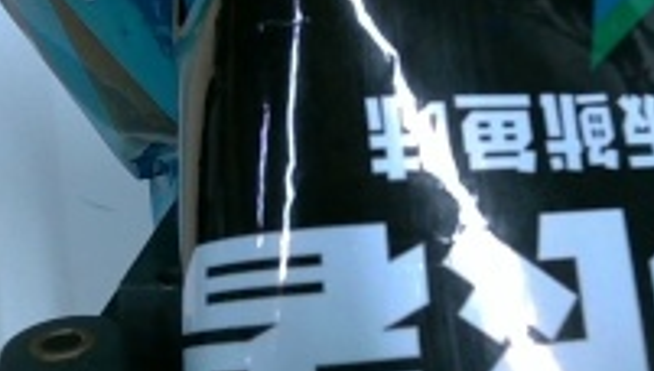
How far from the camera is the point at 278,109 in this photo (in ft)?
0.20

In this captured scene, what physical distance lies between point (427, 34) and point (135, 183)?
141 mm

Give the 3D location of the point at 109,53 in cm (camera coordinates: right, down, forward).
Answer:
(-3.2, -2.0, 10.7)

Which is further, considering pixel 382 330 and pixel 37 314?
pixel 37 314

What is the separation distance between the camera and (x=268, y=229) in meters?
0.06

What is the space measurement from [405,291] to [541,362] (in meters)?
0.01

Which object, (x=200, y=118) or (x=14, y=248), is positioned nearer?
(x=200, y=118)

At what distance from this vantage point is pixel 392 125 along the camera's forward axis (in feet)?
0.20

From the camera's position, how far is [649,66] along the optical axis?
65mm

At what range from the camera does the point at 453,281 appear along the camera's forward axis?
0.06m

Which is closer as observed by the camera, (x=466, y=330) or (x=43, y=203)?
(x=466, y=330)

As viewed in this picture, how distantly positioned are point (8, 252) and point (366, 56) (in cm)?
14.4

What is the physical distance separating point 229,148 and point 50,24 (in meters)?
0.06

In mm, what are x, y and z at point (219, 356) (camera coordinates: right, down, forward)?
(-9, 15, 62)

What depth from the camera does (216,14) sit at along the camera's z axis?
6.3 cm

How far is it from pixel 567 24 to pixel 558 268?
2.3cm

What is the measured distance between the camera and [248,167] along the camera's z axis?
6.2cm

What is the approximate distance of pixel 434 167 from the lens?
0.201ft

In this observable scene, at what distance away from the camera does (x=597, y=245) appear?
0.06 meters

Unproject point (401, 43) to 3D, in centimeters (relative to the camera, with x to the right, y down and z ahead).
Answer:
(0.7, -1.3, 6.2)
